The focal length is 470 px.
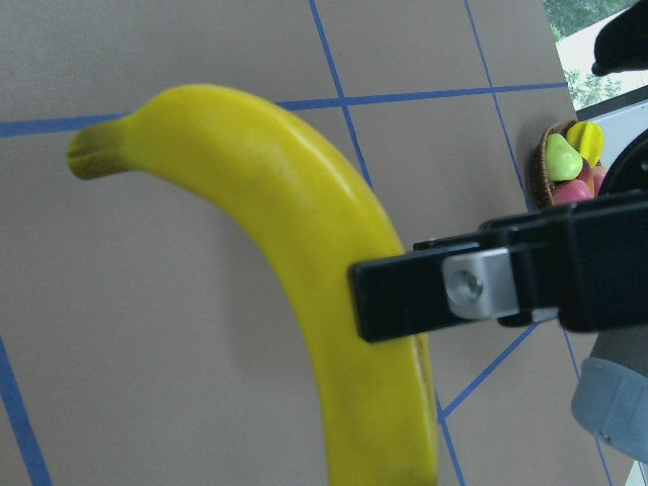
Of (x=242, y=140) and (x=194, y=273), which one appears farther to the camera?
(x=194, y=273)

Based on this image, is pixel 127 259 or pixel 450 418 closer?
pixel 127 259

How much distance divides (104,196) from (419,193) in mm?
401

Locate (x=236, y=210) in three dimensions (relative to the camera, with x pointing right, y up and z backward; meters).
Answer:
(-0.025, 0.010, -0.137)

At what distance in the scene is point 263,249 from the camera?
0.451 feet

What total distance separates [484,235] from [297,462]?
37.3 cm

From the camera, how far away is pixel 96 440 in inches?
12.69

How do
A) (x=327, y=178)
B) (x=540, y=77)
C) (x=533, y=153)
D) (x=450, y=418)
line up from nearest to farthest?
(x=327, y=178) < (x=450, y=418) < (x=533, y=153) < (x=540, y=77)

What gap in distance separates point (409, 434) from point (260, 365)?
30.5cm

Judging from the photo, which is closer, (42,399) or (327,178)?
(327,178)

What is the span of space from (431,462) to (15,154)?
0.329 metres

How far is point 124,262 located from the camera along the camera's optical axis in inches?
13.99

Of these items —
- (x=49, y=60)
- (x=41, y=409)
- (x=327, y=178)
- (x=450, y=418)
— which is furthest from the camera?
(x=450, y=418)

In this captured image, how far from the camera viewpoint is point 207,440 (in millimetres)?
375

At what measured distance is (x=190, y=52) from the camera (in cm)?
42.7

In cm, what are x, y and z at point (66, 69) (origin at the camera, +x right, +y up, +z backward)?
(-19.3, 13.2, -35.2)

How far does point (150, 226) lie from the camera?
0.374m

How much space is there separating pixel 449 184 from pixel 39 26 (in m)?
0.518

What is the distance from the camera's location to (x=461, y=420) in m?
0.604

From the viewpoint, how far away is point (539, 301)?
11.3cm

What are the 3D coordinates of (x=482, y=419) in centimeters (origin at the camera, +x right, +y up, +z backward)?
(21.4, -23.7, -63.6)

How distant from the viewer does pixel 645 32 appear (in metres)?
0.191

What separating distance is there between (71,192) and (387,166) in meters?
0.367
